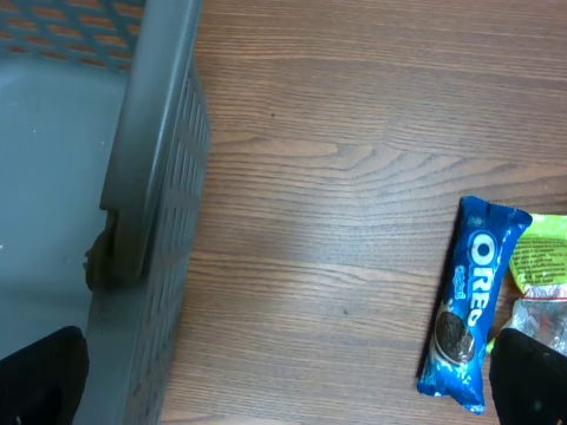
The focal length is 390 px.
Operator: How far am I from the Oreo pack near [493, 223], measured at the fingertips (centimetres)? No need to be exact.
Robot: Roughly 34 cm
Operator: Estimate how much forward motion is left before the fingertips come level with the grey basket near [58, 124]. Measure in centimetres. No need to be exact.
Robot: Roughly 31 cm
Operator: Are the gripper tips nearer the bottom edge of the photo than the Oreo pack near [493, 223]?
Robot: Yes
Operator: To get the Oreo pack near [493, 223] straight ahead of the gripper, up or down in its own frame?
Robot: Down
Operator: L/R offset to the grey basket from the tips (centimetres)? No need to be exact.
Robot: 23 cm to the left
